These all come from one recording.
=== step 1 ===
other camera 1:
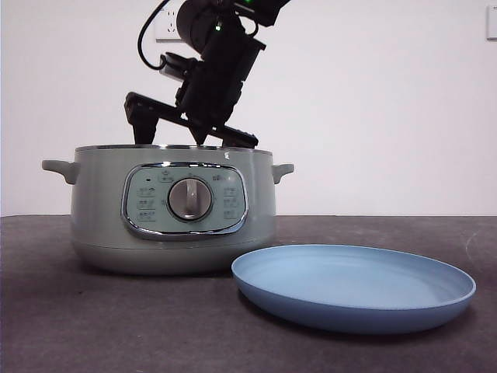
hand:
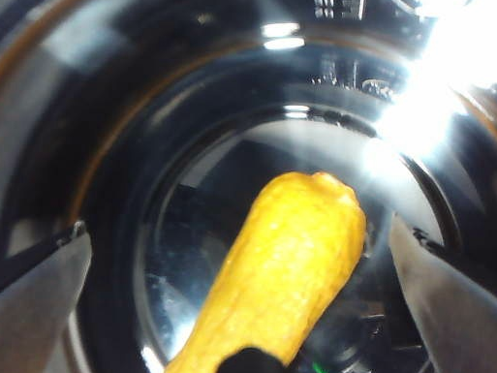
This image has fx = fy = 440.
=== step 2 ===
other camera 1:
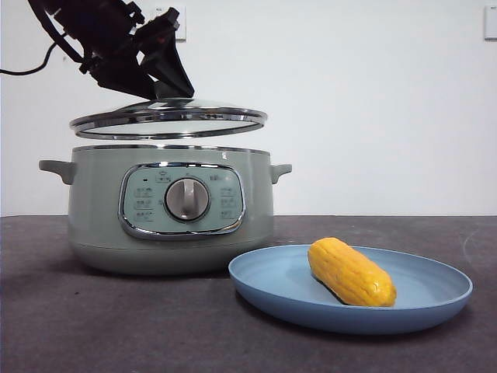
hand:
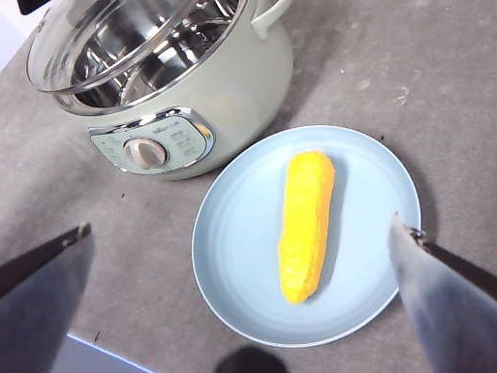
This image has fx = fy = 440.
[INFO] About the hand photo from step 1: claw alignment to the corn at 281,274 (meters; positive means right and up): 0.012, -0.015
